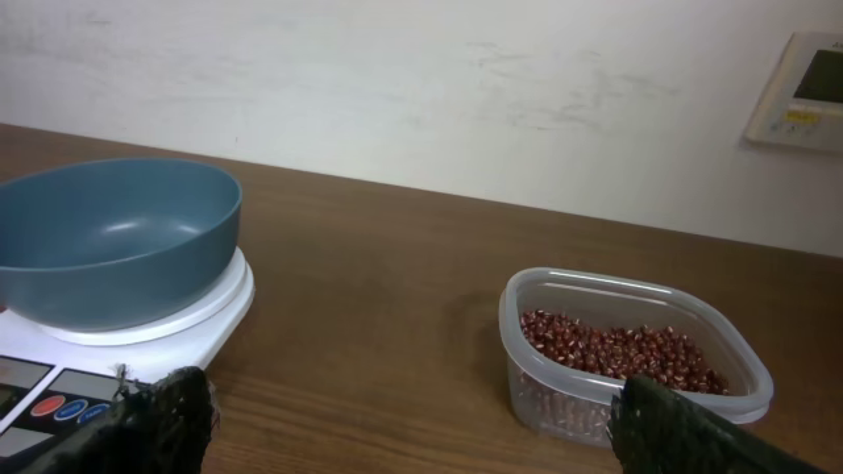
Identify which of the red round button and the bowl at <119, 225> is farther from the gripper's fingertips.
Answer:
The bowl
To be placed on the scale at <59, 362>, does the bowl at <119, 225> have to go down or up in the frame?
Answer:
Down
Is the scale at <59, 362> to the left or right of the gripper in the image?
Answer:
Left
